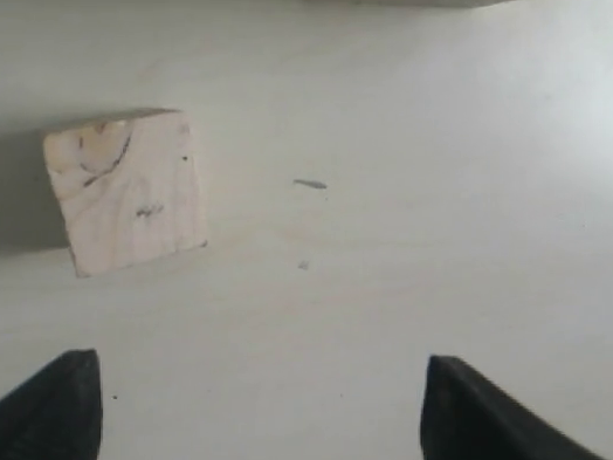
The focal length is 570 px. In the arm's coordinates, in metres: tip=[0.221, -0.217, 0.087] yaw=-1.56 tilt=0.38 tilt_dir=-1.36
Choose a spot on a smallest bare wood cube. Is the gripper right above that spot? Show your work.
Smallest bare wood cube: at (123, 179)
Going straight down, the gripper lands at: (169, 258)
Error right in the picture ≈ -0.019 m
Error up in the picture ≈ 0.036 m
Picture right, in the arm's axes = (cos(yaw), sin(yaw)) = (cos(-1.56), sin(-1.56)) = (0.011, -1.000)
Picture up, in the arm's axes = (-sin(yaw), cos(yaw)) = (1.000, 0.011)
Move = error right × picture right + error up × picture up = -0.019 × (0.011, -1.000) + 0.036 × (1.000, 0.011) = (0.036, 0.019) m
New position = tip + move = (0.221, -0.217) + (0.036, 0.019) = (0.257, -0.198) m
Distance to move = √(0.036² + 0.019²) = 0.041 m
Lined up (within 0.02 m)? 0.041 ≥ 0.02, so no
